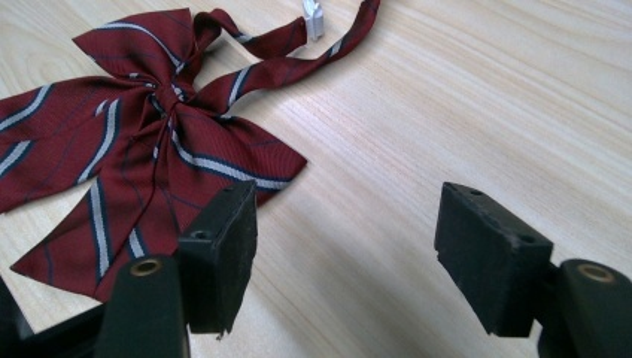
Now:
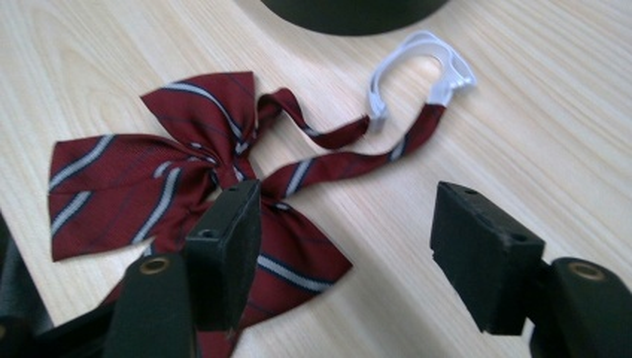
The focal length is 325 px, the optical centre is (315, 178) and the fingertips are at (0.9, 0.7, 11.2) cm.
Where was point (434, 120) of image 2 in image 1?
[370, 13]
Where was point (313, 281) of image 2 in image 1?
[268, 180]
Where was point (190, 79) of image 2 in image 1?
[122, 19]
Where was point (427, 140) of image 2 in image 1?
[367, 37]
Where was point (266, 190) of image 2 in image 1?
[206, 104]
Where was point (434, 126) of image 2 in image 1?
[372, 22]
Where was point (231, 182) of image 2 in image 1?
[171, 100]
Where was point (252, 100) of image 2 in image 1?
[189, 31]
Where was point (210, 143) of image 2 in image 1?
[148, 70]
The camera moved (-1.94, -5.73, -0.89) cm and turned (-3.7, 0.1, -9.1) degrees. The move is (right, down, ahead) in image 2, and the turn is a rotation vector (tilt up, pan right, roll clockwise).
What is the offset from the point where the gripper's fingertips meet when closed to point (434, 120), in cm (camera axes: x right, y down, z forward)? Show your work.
Same point in image 1: (370, 13)
Lens distortion: small
Corrected for the turn = (370, 13) rotated by (3.7, -0.1, 9.1) degrees = (399, -3)
Parallax in y = -3 - 120 = -123 px
Pixels from centre = -3 - 178 = -181 px
Depth = (focal length · move down - pixels from centre · move ahead) / parallax = (325 · (-5.73) - (-181) · (-0.89)) / (-123) = (-1862.25 - 161.09) / (-123) = -2023.34 / (-123) = 16.4 cm
Right of the camera = (x - centre x) · depth / focal length = (434 - 315) · 16.4 / 325 = 6.0 cm
Down from the camera = (y - centre y) · depth / focal length = (120 - 178) · 16.4 / 325 = -2.9 cm
From the fingertips = (right, down, depth) - fingertips = (6.0, -2.9, 16.4) - (0.9, 0.7, 11.2) = (5.1, -3.6, 5.2) cm
Would closing now pinch that exact spot? no
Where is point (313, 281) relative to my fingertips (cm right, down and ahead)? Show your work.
Same point in image 1: (268, 180)
Lens distortion: small
Corrected for the turn = (268, 180) rotated by (3.7, -0.1, 9.1) degrees = (269, 152)
Parallax in y = 152 - 281 = -129 px
Pixels from centre = 152 - 178 = -26 px
Depth = (focal length · move down - pixels from centre · move ahead) / parallax = (325 · (-5.73) - (-26) · (-0.89)) / (-129) = (-1862.25 - 23.14) / (-129) = -1885.39 / (-129) = 14.6 cm
Right of the camera = (x - centre x) · depth / focal length = (313 - 315) · 14.6 / 325 = -0.1 cm
Down from the camera = (y - centre y) · depth / focal length = (281 - 178) · 14.6 / 325 = 4.6 cm
From the fingertips = (right, down, depth) - fingertips = (-0.1, 4.6, 14.6) - (0.9, 0.7, 11.2) = (-1.0, 3.9, 3.4) cm
Would closing now pinch that exact spot? no
